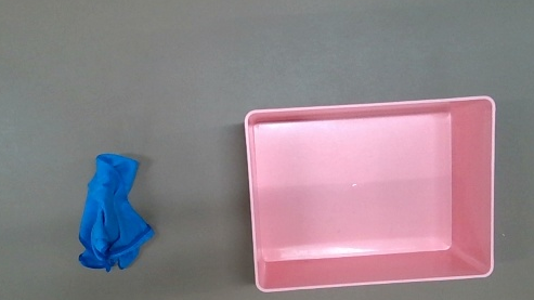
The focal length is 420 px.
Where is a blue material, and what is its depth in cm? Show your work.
Pixel: (114, 232)
Edges: (108, 271), (130, 160)
Size in pixels = √((130 − 108)² + (271 − 160)²) = 113 px
Actual size ≈ 17.5 cm
Depth = focal length × actual size ÷ size in pixels = 420 × 17.5 ÷ 113 = 65.0 cm
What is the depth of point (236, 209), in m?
0.64
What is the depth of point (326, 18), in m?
0.60
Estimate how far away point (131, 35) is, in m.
0.60
